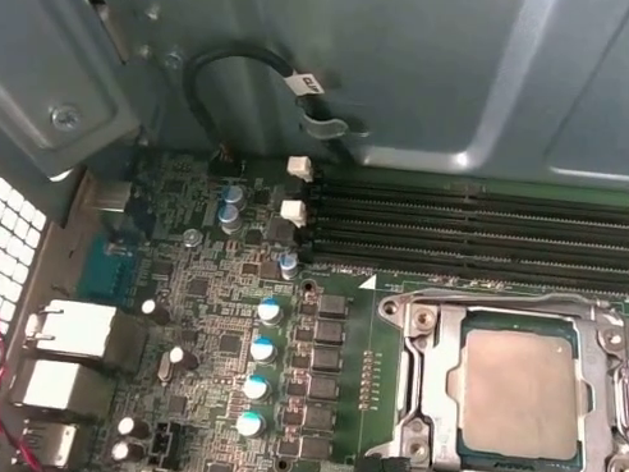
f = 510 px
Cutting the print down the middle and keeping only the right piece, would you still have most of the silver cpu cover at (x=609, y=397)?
yes
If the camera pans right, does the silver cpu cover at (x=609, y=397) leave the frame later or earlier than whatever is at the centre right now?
later
